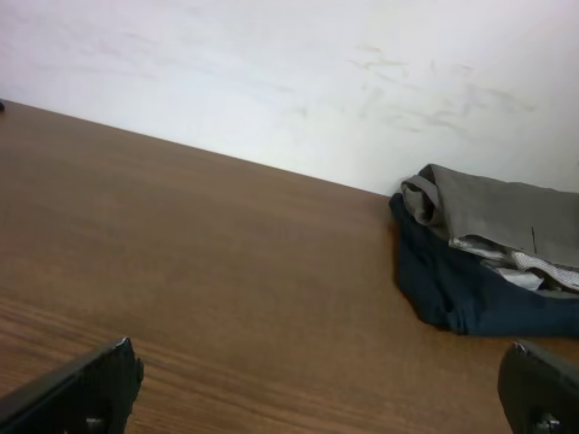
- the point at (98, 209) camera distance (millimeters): 445
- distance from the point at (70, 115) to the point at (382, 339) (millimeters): 608
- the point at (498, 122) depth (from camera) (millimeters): 535
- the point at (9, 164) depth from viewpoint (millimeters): 496
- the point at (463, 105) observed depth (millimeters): 534
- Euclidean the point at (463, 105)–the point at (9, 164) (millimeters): 594
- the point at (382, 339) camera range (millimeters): 345
